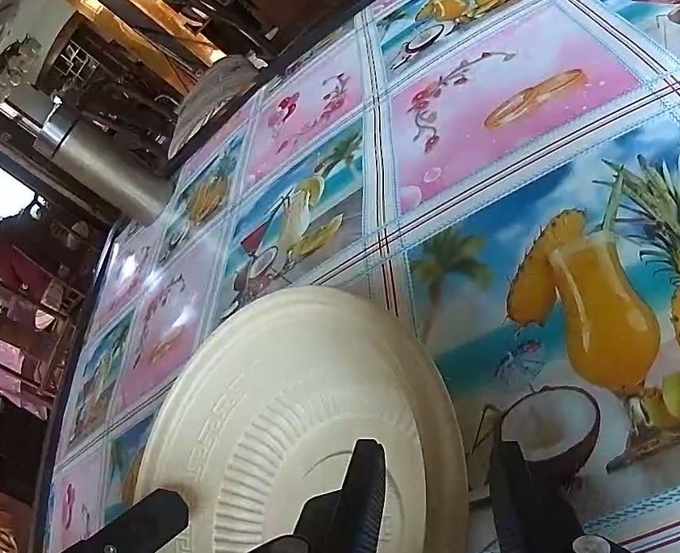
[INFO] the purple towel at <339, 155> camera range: Purple towel not found.
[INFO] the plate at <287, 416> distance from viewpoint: 18.7 centimeters.
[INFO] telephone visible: NO.
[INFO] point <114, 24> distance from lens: 279.6 centimeters.
